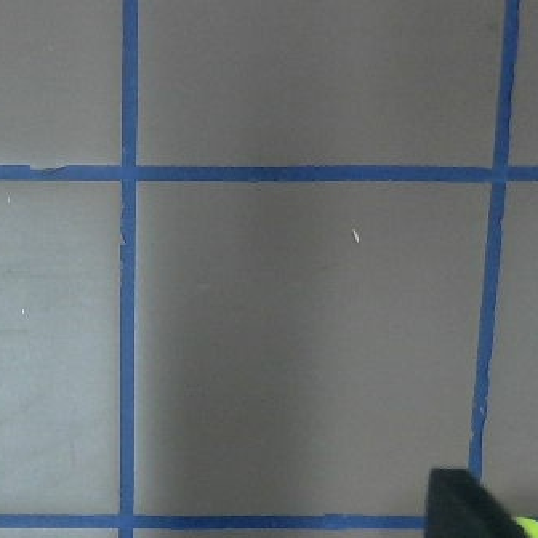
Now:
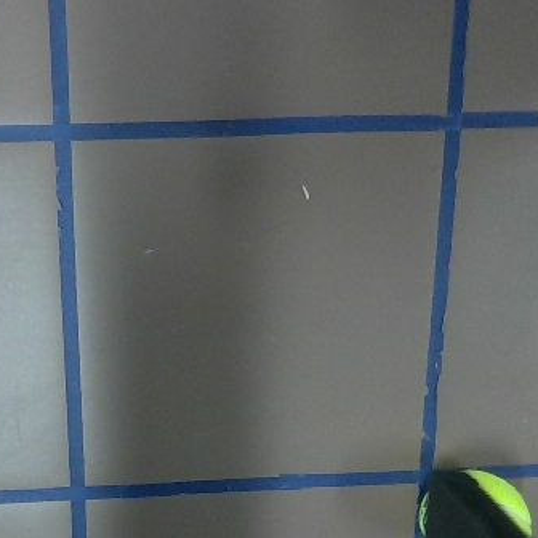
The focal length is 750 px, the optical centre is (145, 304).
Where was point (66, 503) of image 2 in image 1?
[114, 531]
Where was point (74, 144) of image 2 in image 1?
[139, 184]
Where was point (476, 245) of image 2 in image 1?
[522, 293]
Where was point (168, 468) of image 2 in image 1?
[216, 500]
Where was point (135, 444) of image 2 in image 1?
[184, 474]
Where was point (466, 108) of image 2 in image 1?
[512, 161]
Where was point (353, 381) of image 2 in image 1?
[399, 422]
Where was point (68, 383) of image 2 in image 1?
[122, 411]
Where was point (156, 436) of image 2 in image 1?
[204, 467]
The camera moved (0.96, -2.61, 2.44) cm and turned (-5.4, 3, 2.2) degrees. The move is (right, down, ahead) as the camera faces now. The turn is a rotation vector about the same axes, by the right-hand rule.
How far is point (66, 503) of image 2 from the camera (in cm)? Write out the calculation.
Same point in image 1: (114, 531)
Lens distortion: small
Without the rotation = (114, 531) rotated by (5.4, -3, -2.2) degrees = (83, 458)
Shift in y = 458 - 503 = -45 px
Pixels from centre = 458 - 304 = 154 px
Depth = (focal length · move down - pixels from centre · move ahead) / shift = (750 · (-2.61) - 154 · 2.44) / (-45) = (-1957.5 - 375.76) / (-45) = -2333.26 / (-45) = 51.9 cm
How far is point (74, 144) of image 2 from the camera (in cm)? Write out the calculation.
Same point in image 1: (139, 184)
Lens distortion: small
Without the rotation = (139, 184) rotated by (5.4, -3, -2.2) degrees = (93, 111)
Shift in y = 111 - 144 = -33 px
Pixels from centre = 111 - 304 = -193 px
Depth = (focal length · move down - pixels from centre · move ahead) / shift = (750 · (-2.61) - (-193) · 2.44) / (-33) = (-1957.5 - (-470.92)) / (-33) = -1486.58 / (-33) = 45.0 cm
